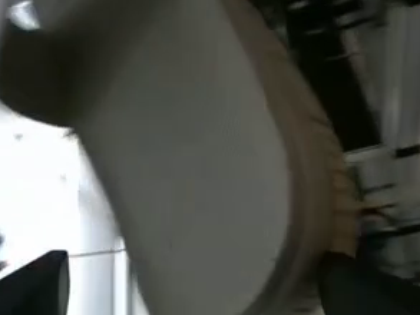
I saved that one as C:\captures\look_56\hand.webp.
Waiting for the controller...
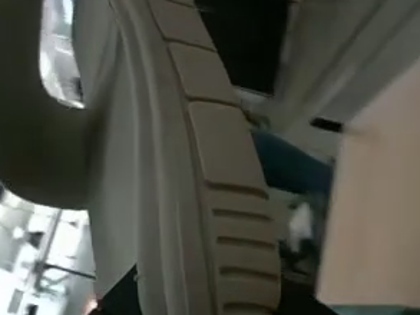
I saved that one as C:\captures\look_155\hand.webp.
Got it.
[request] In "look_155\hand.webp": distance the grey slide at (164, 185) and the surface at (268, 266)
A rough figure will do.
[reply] Somewhere around 0.02 m.
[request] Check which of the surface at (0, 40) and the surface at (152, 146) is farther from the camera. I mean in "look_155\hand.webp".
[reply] The surface at (0, 40) sits farther back.
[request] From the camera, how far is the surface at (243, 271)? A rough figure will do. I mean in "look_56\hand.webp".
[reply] Estimated at 0.12 m.
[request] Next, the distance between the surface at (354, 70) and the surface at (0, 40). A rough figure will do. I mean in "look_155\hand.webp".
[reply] About 3.33 m, straight-line.
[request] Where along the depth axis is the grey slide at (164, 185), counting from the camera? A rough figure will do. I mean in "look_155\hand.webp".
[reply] The grey slide at (164, 185) sits about 0.08 m away.
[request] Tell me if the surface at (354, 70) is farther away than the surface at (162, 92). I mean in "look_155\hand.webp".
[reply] Yes
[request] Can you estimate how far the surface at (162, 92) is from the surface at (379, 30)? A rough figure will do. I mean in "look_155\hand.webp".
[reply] About 3.23 m apart.
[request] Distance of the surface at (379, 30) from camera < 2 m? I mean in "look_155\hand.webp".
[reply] No
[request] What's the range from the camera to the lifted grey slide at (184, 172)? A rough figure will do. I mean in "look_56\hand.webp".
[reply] That's 0.15 m.
